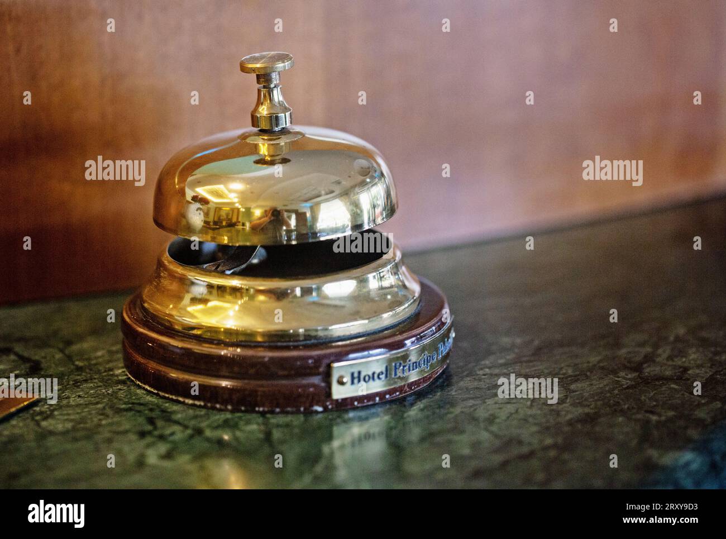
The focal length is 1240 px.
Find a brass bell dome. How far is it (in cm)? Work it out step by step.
Location: (273, 179)
Edges: (156, 185), (389, 172)
Span in pixels = √((389 − 156)² + (185 − 172)²) = 233 px
Real span ≈ 7.5 cm
Distance from the camera = focal length × real span ÷ span in pixels = 1240 × 7.5 ÷ 233 = 39.9 cm
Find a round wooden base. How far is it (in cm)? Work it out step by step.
Location: (290, 364)
Edges: (128, 370), (447, 358)
Span in pixels = √((447 − 128)² + (370 − 358)²) = 319 px
Real span ≈ 10.2 cm
Distance from the camera = focal length × real span ÷ span in pixels = 1240 × 10.2 ÷ 319 = 39.6 cm
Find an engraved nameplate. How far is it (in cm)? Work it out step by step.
Location: (390, 367)
Edges: (330, 387), (450, 347)
Span in pixels = √((450 − 330)² + (387 − 347)²) = 126 px
Real span ≈ 4.1 cm
Distance from the camera = focal length × real span ÷ span in pixels = 1240 × 4.1 ÷ 126 = 40.3 cm
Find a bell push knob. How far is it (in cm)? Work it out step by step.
Location: (268, 89)
Edges: (265, 52), (273, 130)
Span in pixels = √((273 − 265)² + (130 − 52)²) = 78 px
Real span ≈ 2.6 cm
Distance from the camera = focal length × real span ÷ span in pixels = 1240 × 2.6 ÷ 78 = 41.3 cm
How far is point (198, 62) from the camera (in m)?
0.51
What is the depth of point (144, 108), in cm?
50.3
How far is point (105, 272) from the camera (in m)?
0.52
